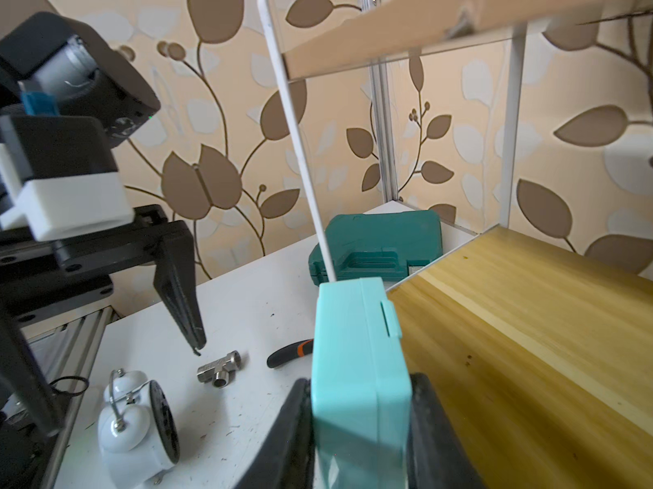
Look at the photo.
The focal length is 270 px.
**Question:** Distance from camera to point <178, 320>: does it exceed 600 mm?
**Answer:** nope

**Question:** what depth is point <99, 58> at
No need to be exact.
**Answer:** 184 mm

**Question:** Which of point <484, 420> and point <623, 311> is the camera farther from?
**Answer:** point <623, 311>

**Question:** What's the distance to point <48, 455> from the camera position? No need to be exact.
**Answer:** 377 mm

